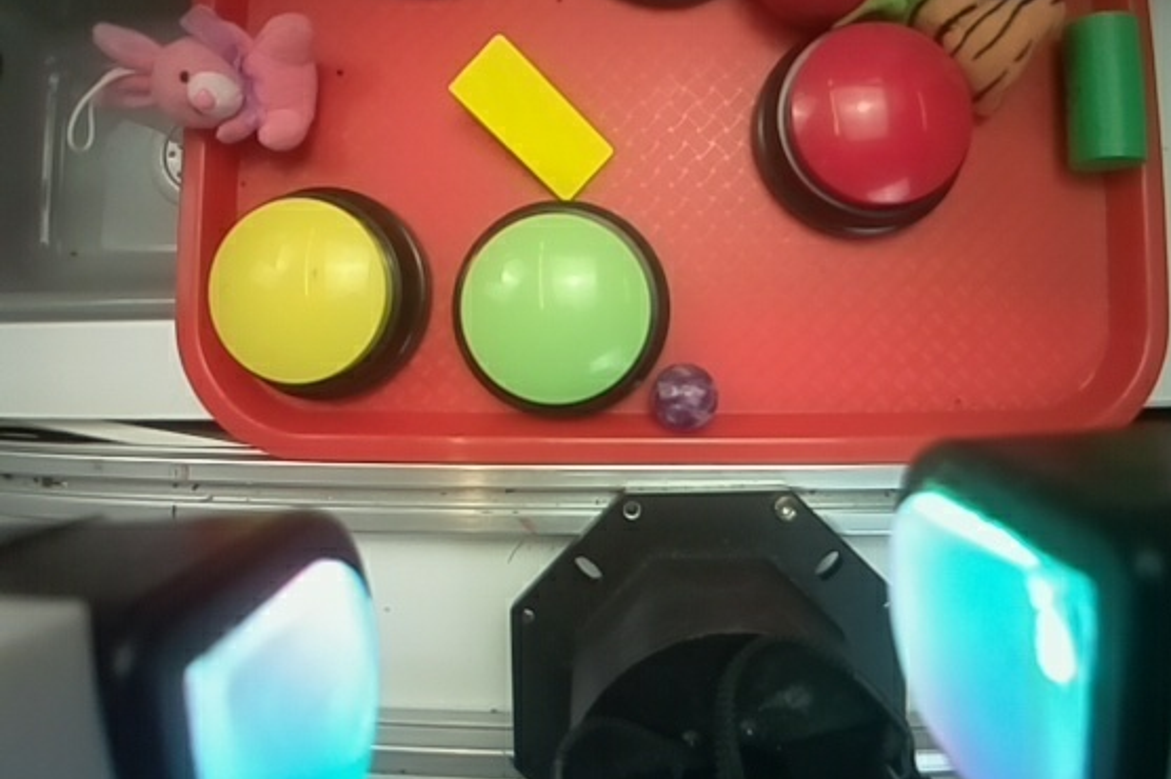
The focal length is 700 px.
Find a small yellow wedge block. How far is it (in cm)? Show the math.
Location: (531, 114)
Edges: (471, 58), (590, 178)
Size in pixels = √((590 - 471)² + (178 - 58)²) = 169 px
Real size ≈ 6.5 cm
Distance = focal length × real size / size in pixels = 700 × 6.5 / 169 = 26.9 cm
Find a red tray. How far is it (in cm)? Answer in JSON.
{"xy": [1011, 358], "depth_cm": 28.7}
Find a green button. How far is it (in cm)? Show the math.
Location: (559, 306)
Edges: (455, 308), (666, 308)
Size in pixels = 666 - 455 = 211 px
Real size ≈ 7.9 cm
Distance = focal length × real size / size in pixels = 700 × 7.9 / 211 = 26.2 cm
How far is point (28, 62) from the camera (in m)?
0.299
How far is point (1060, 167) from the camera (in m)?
0.291
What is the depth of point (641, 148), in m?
0.292
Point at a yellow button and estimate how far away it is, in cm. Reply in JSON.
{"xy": [302, 291], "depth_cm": 25.5}
